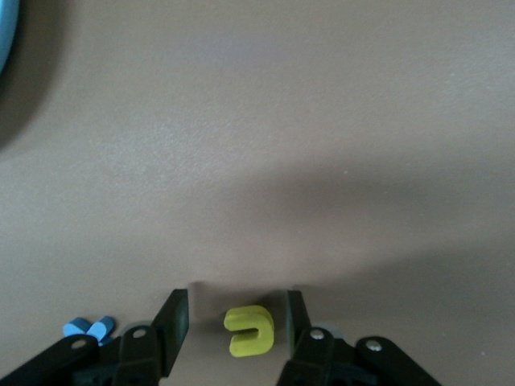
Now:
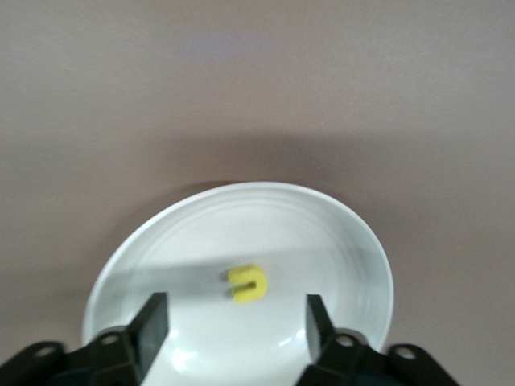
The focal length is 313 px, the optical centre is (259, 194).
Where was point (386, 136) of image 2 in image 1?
out of view
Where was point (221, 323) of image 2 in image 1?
out of view
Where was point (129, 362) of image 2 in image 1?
on the gripper
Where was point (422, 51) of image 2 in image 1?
out of view
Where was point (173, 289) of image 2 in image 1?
out of view
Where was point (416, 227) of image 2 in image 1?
out of view
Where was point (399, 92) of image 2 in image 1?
out of view
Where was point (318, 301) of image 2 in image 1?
on the gripper
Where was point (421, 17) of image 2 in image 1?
out of view
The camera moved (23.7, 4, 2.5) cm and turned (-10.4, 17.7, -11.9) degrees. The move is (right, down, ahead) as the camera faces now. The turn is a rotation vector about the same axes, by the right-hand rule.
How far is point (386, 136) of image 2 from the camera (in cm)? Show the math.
In image 1: out of view, so can't triangulate
Depth ≈ 20.6 cm
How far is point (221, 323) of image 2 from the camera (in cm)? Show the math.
In image 1: out of view, so can't triangulate
Depth ≈ 21.5 cm
